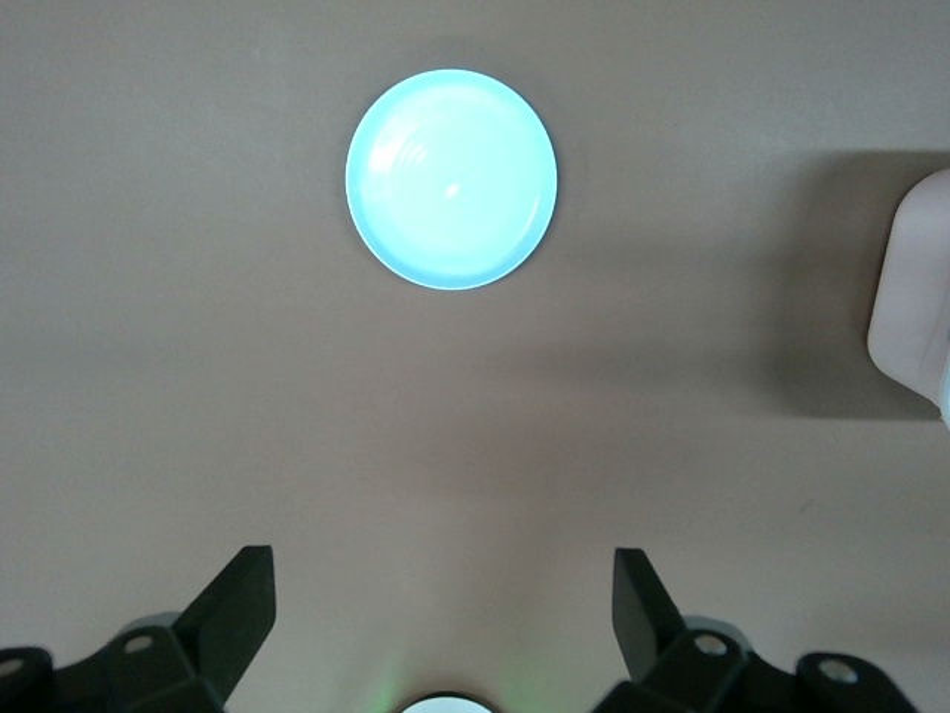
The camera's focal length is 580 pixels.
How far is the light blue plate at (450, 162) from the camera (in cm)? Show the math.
Actual size ≈ 18.5 cm
Opposite edges: (451, 70), (451, 288)
Size in pixels = 288 - 70 = 218 px
Distance = focal length × actual size / size in pixels = 580 × 18.5 / 218 = 49.2 cm
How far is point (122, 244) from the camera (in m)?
0.54
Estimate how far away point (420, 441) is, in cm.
59.2
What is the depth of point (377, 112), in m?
0.49
